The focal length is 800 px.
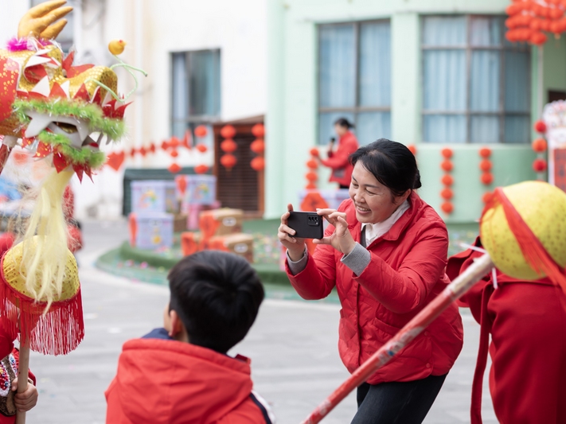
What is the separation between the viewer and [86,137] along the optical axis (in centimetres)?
222

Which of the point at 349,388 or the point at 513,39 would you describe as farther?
the point at 513,39

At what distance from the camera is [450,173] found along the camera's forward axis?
41.6 feet

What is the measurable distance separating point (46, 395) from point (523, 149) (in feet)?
32.2

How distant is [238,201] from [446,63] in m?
5.38

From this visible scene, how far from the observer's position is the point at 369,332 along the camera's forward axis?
2.60 meters

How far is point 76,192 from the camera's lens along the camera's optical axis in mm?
18802

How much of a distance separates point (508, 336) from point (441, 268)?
0.33 m

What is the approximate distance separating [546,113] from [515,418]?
9.82 meters

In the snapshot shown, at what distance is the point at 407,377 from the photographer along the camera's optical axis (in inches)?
101

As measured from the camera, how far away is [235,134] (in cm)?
1627

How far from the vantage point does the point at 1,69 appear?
220 cm

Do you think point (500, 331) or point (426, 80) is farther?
point (426, 80)

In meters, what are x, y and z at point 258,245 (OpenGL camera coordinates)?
(-0.33, -0.45, -10.81)

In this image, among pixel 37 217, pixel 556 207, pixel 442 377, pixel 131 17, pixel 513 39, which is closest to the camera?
pixel 556 207

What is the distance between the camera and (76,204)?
19.3 meters

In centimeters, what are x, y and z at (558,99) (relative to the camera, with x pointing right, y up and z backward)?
(460, 189, -1342)

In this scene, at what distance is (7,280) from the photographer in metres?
2.26

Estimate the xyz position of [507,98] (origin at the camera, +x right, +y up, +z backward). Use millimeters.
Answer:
(3621, 1837, -12940)

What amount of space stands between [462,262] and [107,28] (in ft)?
54.9

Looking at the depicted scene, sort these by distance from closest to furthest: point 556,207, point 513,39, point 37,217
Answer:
1. point 556,207
2. point 37,217
3. point 513,39

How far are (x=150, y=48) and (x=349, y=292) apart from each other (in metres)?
16.5

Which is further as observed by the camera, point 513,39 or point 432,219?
point 513,39
